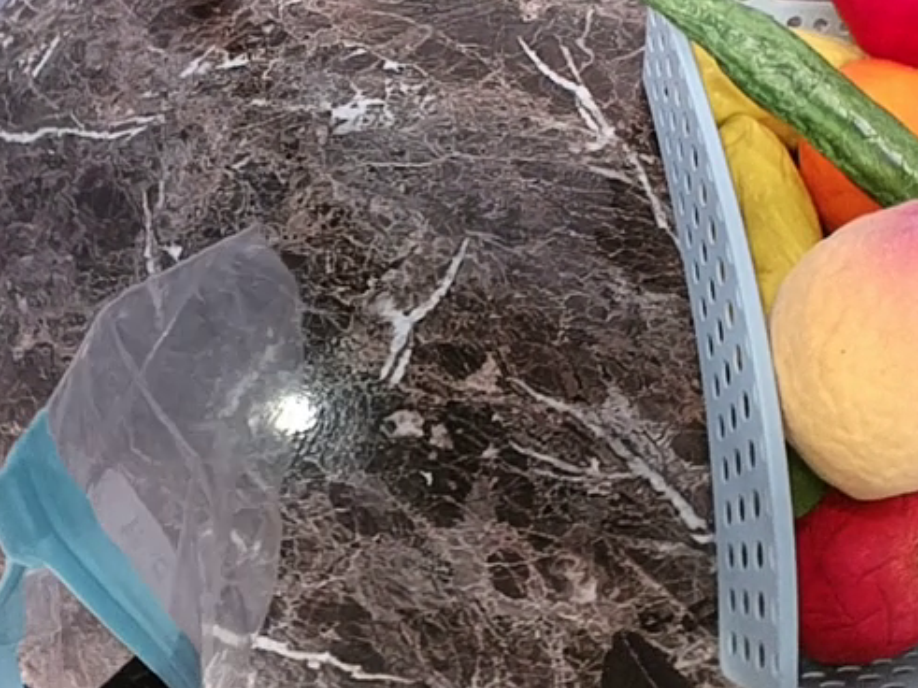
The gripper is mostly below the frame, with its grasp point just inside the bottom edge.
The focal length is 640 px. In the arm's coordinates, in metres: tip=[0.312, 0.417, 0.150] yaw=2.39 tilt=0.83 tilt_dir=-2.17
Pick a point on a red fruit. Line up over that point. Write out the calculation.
Red fruit: pixel (894, 2)
Where the gripper would land: (462, 620)
Error right in the image ≈ 0.172 m
Error up in the image ≈ 0.181 m
Image right, in the arm's axes = (cos(yaw), sin(yaw)) = (cos(2.39), sin(2.39)) = (-0.731, 0.683)
Image up, in the arm's axes = (-sin(yaw), cos(yaw)) = (-0.683, -0.731)
Move = error right * image right + error up * image up = 0.172 * (-0.731, 0.683) + 0.181 * (-0.683, -0.731) = (-0.249, -0.015) m
Goal = tip + move = (0.312, 0.417) + (-0.249, -0.015) = (0.063, 0.402) m
Length of the move = sqrt((-0.249)^2 + (-0.015)^2) = 0.249 m
Lined up already (within 0.02 m)? 0.249 >= 0.02, so no
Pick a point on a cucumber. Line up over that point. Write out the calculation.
Cucumber: pixel (774, 68)
Where the gripper would land: (462, 620)
Error right in the image ≈ 0.112 m
Error up in the image ≈ 0.153 m
Image right, in the arm's axes = (cos(yaw), sin(yaw)) = (cos(2.39), sin(2.39)) = (-0.731, 0.683)
Image up, in the arm's axes = (-sin(yaw), cos(yaw)) = (-0.683, -0.731)
Move = error right * image right + error up * image up = 0.112 * (-0.731, 0.683) + 0.153 * (-0.683, -0.731) = (-0.186, -0.035) m
Goal = tip + move = (0.312, 0.417) + (-0.186, -0.035) = (0.126, 0.382) m
Length of the move = sqrt((-0.186)^2 + (-0.035)^2) = 0.189 m
Lined up already (within 0.02 m)? 0.189 >= 0.02, so no
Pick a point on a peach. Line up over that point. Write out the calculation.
Peach: pixel (890, 324)
Where the gripper would land: (462, 620)
Error right in the image ≈ 0.107 m
Error up in the image ≈ 0.059 m
Image right, in the arm's axes = (cos(yaw), sin(yaw)) = (cos(2.39), sin(2.39)) = (-0.731, 0.683)
Image up, in the arm's axes = (-sin(yaw), cos(yaw)) = (-0.683, -0.731)
Move = error right * image right + error up * image up = 0.107 * (-0.731, 0.683) + 0.059 * (-0.683, -0.731) = (-0.119, 0.030) m
Goal = tip + move = (0.312, 0.417) + (-0.119, 0.030) = (0.193, 0.447) m
Length of the move = sqrt((-0.119)^2 + 0.030^2) = 0.123 m
Lined up already (within 0.02 m)? 0.123 >= 0.02, so no
